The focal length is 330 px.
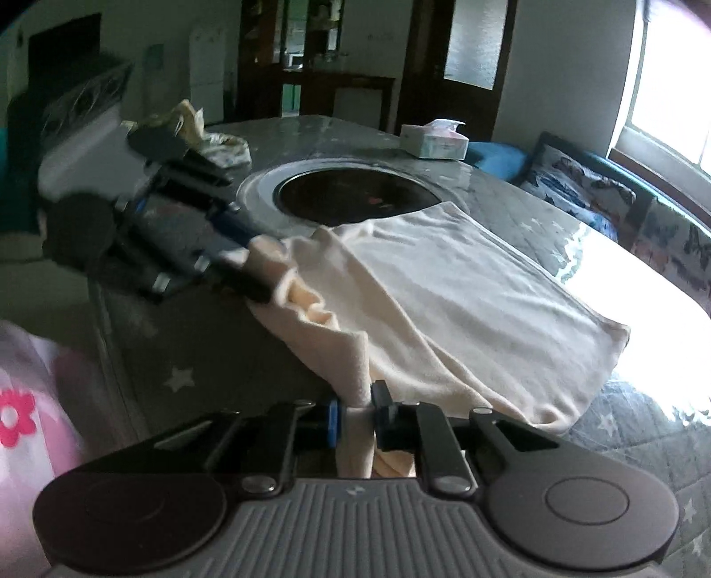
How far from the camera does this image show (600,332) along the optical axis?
25.9 cm

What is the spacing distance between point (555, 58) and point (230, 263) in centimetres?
221.5

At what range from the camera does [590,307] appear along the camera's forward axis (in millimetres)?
289

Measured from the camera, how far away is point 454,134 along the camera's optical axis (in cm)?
60.0

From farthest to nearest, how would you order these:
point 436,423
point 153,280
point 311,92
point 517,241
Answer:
point 311,92 → point 517,241 → point 153,280 → point 436,423

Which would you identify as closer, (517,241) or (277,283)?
(277,283)

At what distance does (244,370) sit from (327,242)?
0.130m

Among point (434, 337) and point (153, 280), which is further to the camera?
point (434, 337)

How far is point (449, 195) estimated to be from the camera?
473mm

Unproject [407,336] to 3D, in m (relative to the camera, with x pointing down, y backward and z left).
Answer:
(0.018, -0.214, -0.034)

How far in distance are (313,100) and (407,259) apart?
3284 mm

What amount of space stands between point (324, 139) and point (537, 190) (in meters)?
1.246

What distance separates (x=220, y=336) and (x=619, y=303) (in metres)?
0.435

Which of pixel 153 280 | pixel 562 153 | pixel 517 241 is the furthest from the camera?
pixel 562 153

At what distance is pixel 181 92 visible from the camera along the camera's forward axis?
10.561 feet

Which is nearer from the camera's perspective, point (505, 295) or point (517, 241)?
point (505, 295)

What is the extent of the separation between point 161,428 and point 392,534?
174 millimetres

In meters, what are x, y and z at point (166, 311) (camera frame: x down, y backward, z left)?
(0.002, -0.234, 0.151)

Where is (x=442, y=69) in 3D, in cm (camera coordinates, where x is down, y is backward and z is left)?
(-193.1, -208.0, -70.4)

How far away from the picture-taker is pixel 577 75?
4.013ft

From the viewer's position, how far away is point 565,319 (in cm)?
26.7

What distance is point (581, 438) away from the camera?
180 mm

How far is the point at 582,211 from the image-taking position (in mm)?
1288
